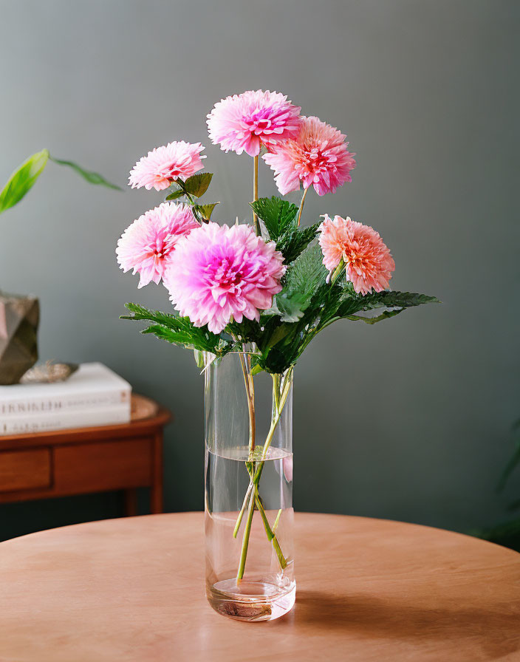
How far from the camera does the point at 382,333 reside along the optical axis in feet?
6.52

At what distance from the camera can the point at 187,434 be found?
6.01 feet

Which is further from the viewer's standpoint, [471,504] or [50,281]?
[471,504]

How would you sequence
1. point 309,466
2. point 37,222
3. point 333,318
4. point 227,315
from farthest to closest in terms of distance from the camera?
1. point 309,466
2. point 37,222
3. point 333,318
4. point 227,315

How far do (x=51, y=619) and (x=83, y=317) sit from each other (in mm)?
1021

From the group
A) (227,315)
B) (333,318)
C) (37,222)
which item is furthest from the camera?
(37,222)

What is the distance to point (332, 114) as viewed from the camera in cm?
185

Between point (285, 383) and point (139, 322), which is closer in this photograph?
point (285, 383)

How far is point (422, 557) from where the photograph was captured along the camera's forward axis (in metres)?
0.95

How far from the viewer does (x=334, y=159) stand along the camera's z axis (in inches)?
28.6

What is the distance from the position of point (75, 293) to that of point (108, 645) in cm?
110

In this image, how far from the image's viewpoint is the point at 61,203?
5.46 feet

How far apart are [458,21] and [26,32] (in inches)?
44.0

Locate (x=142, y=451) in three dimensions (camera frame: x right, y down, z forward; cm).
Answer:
(-24, 24, 147)

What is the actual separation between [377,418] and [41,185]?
1067 millimetres

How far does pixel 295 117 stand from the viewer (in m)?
0.70

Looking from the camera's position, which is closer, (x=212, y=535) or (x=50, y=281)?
(x=212, y=535)

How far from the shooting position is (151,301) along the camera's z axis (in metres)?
1.75

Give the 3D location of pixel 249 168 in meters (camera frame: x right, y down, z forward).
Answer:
(-0.03, -0.40, 1.77)

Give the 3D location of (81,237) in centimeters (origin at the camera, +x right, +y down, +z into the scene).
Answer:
(-41, -22, 169)

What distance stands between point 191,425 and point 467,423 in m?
0.83

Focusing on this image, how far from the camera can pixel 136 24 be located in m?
1.66

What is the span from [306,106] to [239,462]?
1293 mm
